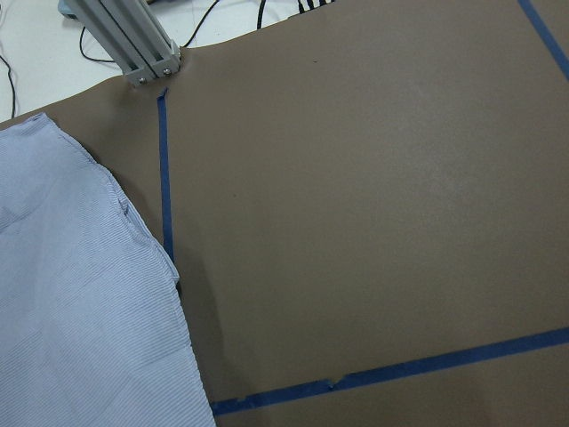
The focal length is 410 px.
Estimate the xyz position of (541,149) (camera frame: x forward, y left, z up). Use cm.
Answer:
(34.4, -21.5, 5.2)

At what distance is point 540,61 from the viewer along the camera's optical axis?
377mm

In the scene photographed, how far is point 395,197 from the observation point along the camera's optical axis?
1.179ft

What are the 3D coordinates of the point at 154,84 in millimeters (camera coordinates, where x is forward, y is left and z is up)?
(498, 159, 155)

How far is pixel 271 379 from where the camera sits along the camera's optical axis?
0.32 m

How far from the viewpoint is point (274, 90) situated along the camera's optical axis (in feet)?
1.47

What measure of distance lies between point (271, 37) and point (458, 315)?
361 mm

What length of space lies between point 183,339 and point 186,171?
17.5 cm

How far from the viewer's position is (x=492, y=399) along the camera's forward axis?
0.28 m

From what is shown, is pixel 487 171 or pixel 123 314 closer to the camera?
pixel 487 171

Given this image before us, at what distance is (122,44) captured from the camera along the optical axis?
446 millimetres

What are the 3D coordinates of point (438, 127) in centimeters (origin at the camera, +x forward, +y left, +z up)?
(37.7, -14.0, 7.7)

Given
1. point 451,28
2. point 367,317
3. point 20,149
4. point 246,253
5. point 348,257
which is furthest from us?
point 20,149

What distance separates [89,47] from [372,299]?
701mm

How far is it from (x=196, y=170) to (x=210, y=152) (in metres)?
0.02

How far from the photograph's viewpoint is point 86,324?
0.39 metres

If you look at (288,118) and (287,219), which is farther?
(288,118)

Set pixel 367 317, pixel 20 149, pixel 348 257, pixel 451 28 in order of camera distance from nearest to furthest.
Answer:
pixel 367 317 → pixel 348 257 → pixel 451 28 → pixel 20 149

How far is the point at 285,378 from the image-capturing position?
320 mm

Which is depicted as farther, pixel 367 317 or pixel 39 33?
pixel 39 33

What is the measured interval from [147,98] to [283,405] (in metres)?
0.37

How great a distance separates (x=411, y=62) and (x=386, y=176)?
132 millimetres

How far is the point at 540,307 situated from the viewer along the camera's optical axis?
0.971ft
